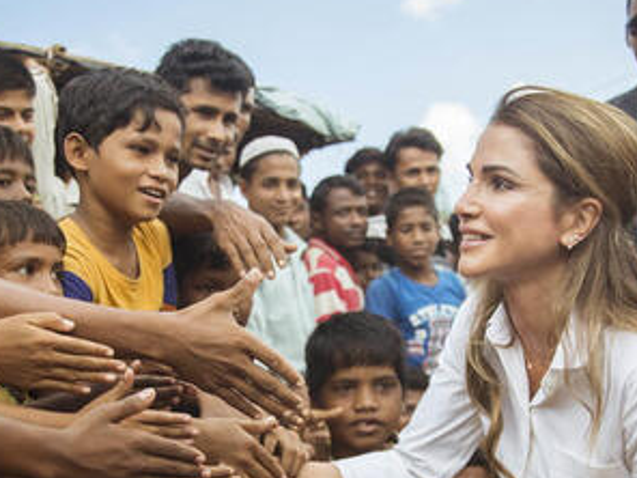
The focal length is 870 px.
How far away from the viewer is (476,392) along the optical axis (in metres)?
2.64

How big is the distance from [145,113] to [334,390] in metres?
1.35

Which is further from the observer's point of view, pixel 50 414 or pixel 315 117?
pixel 315 117

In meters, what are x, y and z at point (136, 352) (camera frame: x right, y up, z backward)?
(-0.47, -0.29, -2.24)

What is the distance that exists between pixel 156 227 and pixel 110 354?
1.62 metres

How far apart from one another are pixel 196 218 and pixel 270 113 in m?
4.98

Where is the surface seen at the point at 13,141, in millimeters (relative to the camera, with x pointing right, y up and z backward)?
(-1256, 399, -3666)

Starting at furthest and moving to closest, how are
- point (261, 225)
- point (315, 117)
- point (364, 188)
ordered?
point (315, 117) > point (364, 188) > point (261, 225)

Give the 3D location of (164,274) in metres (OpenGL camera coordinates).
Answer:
(-0.62, -0.15, -3.53)

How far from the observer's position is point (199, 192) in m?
4.62

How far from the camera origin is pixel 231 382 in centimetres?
228

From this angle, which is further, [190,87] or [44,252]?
[190,87]

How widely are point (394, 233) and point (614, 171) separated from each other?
10.7 feet

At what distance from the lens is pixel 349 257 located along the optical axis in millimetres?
6426

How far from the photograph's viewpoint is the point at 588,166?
2411 mm

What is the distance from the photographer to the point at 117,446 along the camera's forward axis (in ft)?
6.29

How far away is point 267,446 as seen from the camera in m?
2.52

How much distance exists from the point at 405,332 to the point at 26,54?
3234 millimetres

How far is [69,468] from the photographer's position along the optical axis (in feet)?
6.23

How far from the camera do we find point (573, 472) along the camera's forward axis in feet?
7.38

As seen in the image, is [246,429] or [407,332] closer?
[246,429]

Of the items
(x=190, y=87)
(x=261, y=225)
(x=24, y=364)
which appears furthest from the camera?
(x=190, y=87)

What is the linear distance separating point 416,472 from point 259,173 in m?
3.06
